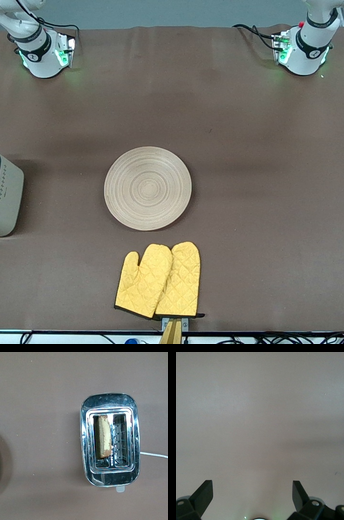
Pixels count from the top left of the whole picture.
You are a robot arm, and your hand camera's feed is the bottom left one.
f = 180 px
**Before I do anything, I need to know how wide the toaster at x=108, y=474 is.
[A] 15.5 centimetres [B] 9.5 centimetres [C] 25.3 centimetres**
A

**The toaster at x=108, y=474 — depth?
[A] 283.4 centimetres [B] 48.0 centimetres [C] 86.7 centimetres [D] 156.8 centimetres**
B

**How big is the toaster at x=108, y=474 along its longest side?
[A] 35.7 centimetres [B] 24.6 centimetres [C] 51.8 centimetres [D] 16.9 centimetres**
B

